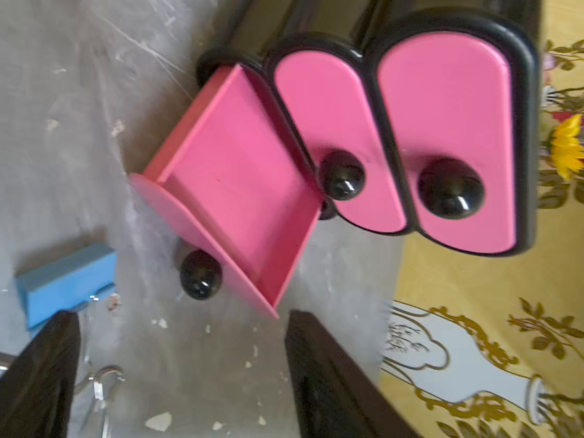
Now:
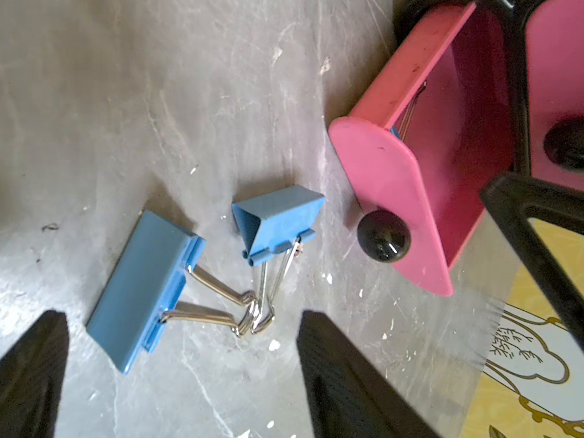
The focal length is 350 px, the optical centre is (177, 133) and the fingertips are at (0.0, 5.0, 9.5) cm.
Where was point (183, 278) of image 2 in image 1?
out of view
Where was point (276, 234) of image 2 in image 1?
[66, 298]
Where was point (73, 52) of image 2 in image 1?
out of view
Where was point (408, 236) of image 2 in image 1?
[218, 271]
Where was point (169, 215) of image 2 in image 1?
out of view
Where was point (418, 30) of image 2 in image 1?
[207, 86]
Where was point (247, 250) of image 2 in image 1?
[27, 322]
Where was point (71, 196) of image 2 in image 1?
out of view
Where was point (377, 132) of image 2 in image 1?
[152, 185]
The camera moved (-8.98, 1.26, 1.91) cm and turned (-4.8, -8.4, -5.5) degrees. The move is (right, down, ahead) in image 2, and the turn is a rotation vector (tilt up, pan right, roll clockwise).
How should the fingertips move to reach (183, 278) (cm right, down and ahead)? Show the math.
In image 1: out of view, so can't triangulate
Depth by eye ~ 15.7 cm
Right of the camera ~ 0.3 cm
Down from the camera ~ 6.1 cm
Offset = (right, down, depth) - fingertips = (0.3, 6.1, 15.7) - (0.0, 5.0, 9.5) = (0.3, 1.1, 6.2) cm
Would closing now pinch that exact spot? no
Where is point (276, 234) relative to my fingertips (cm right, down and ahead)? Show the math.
In image 1: (66, 298)
Lens distortion: small
Corrected for the turn = (66, 298) rotated by (4.8, 8.4, 5.5) degrees = (110, 250)
Shift in x = 110 - 276 = -166 px
Pixels from centre = 110 - 177 = -67 px
Depth = (focal length * move right - pixels from centre * move ahead) / shift = (350 * (-8.98) - (-67) * 1.91) / (-166) = (-3143 - (-127.97)) / (-166) = -3015.03 / (-166) = 18.2 cm
Right of the camera ~ 5.1 cm
Down from the camera ~ 4.9 cm
Offset = (right, down, depth) - fingertips = (5.1, 4.9, 18.2) - (0.0, 5.0, 9.5) = (5.1, -0.1, 8.7) cm
Would closing now pinch that exact spot? no
